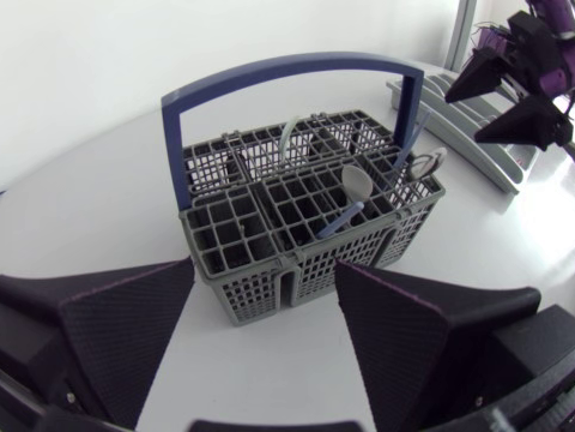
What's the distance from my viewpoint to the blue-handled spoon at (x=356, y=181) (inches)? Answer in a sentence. Seen from the camera, the blue-handled spoon at (x=356, y=181) lies at a depth of 8.6 inches.
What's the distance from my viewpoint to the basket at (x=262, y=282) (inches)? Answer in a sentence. Seen from the camera, the basket at (x=262, y=282) lies at a depth of 7.9 inches.
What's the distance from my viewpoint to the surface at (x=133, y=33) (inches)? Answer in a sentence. Seen from the camera, the surface at (x=133, y=33) lies at a depth of 15.1 inches.
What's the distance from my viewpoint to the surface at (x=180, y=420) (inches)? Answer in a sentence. Seen from the camera, the surface at (x=180, y=420) lies at a depth of 7.5 inches.
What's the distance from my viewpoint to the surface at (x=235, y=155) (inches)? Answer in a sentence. Seen from the camera, the surface at (x=235, y=155) lies at a depth of 9.4 inches.
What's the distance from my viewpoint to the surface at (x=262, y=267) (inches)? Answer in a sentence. Seen from the camera, the surface at (x=262, y=267) lies at a depth of 7.0 inches.
